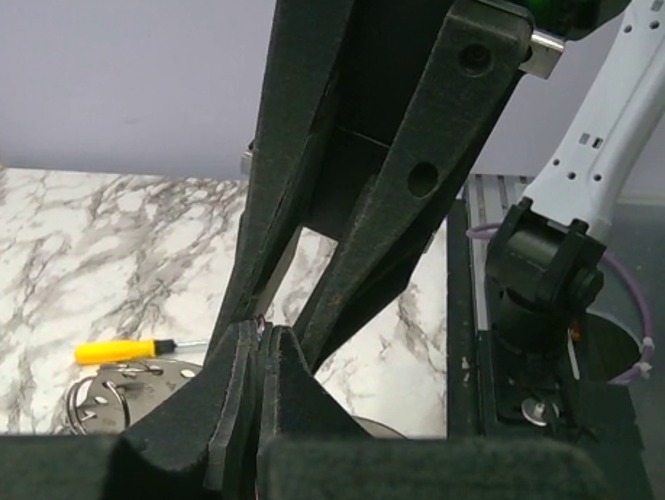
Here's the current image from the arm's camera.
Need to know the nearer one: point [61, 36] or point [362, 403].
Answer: point [362, 403]
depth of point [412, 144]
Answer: 0.154 metres
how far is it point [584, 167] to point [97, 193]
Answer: 0.640 metres
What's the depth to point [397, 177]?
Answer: 0.157 metres
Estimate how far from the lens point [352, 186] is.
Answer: 0.194 metres
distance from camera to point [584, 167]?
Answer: 0.458 metres
